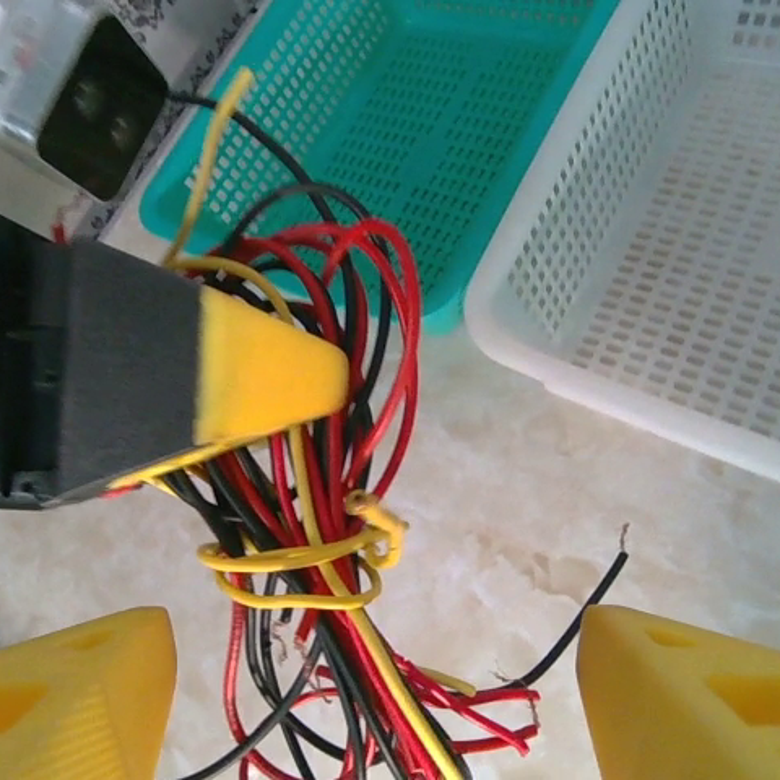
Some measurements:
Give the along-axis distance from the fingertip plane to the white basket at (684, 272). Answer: about 341 millimetres
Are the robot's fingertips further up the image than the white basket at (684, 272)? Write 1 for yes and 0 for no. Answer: 0
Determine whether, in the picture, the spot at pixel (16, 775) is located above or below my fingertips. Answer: below
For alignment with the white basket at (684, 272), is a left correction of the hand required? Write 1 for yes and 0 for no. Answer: 0
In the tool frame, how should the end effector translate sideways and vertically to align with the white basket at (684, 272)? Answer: right 205 millimetres; down 35 millimetres
